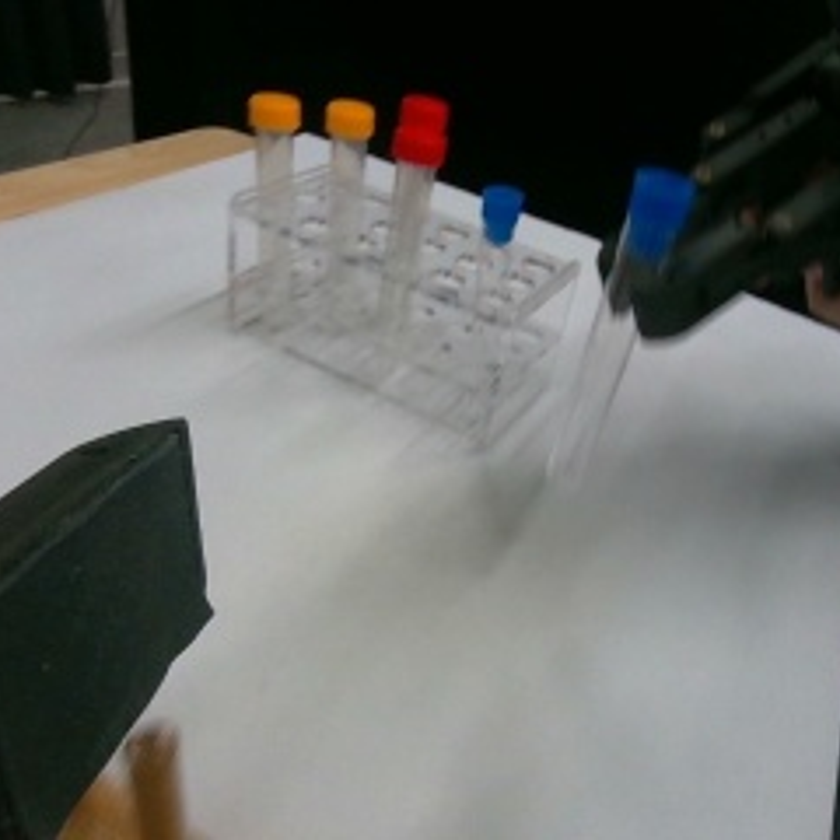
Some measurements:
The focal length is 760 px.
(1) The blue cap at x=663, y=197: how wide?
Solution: 1.7 centimetres
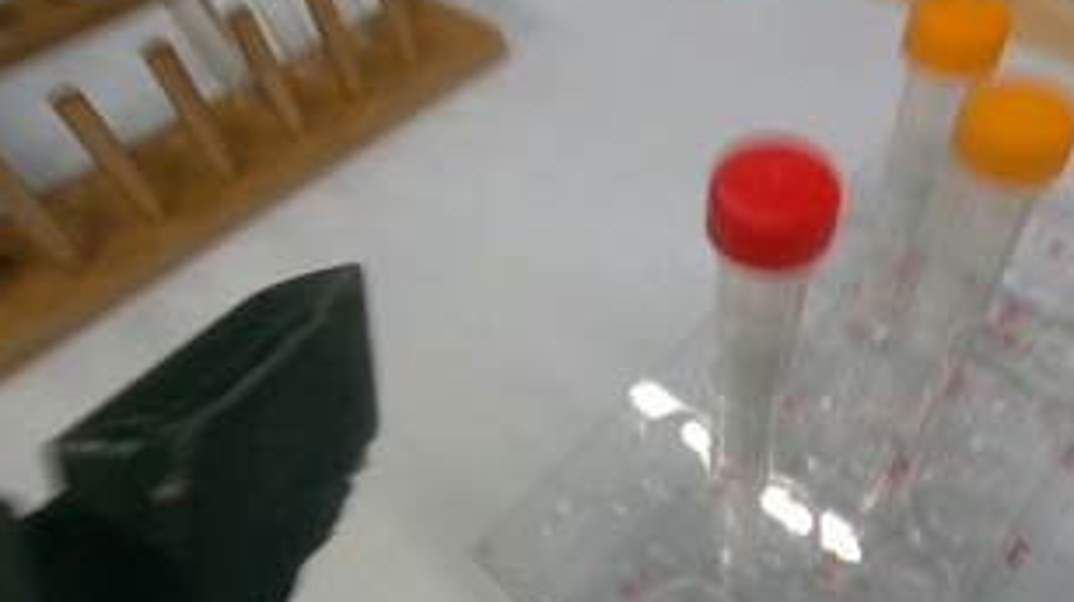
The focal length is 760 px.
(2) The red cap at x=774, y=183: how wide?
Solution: 2.0 centimetres
